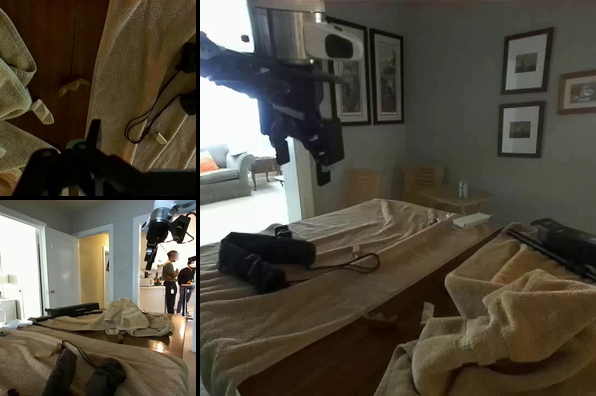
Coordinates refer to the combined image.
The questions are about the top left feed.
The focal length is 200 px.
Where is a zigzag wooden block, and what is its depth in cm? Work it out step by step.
Location: (74, 86)
Opposite edges: (58, 92), (86, 80)
Apparent size = √((86 - 58)² + (92 - 80)²) = 30 px
Real size ≈ 7.2 cm
Depth = focal length · real size / apparent size = 200 · 7.2 / 30 = 48.0 cm
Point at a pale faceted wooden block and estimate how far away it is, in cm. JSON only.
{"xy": [43, 112], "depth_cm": 48.4}
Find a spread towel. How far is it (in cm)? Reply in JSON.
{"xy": [130, 67], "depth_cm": 49.9}
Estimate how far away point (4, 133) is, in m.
0.50
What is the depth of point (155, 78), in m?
0.52
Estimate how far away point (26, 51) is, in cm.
41.3
